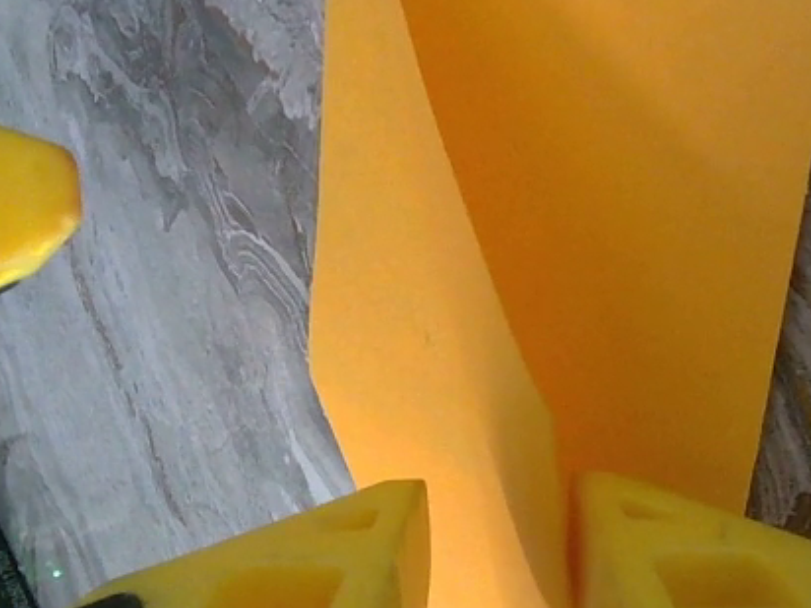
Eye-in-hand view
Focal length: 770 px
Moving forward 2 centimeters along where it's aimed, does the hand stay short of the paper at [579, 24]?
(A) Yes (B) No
(A)
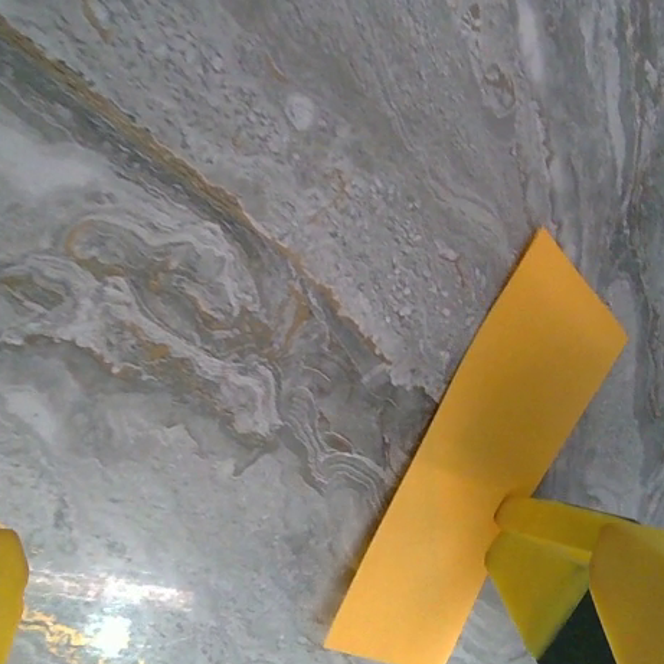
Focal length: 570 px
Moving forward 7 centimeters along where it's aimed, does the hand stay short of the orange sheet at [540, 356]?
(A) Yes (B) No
(A)
